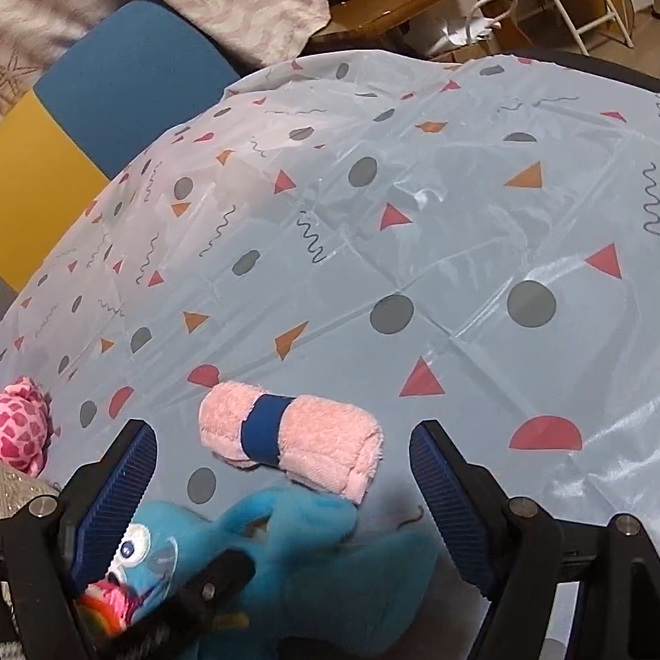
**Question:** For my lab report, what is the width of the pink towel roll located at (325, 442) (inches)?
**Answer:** I'd say 1.6 inches.

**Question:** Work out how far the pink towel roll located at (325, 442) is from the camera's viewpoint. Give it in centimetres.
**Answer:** That's 19.5 centimetres.

